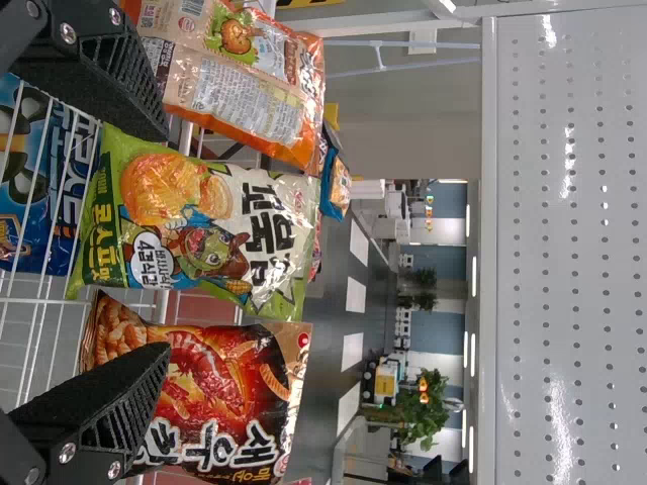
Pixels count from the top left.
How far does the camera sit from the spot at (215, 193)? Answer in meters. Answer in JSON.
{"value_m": 0.373}
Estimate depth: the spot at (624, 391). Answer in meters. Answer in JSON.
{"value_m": 0.333}
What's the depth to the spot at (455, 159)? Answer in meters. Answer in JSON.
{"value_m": 2.070}
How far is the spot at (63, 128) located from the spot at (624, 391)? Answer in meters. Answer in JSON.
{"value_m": 0.565}
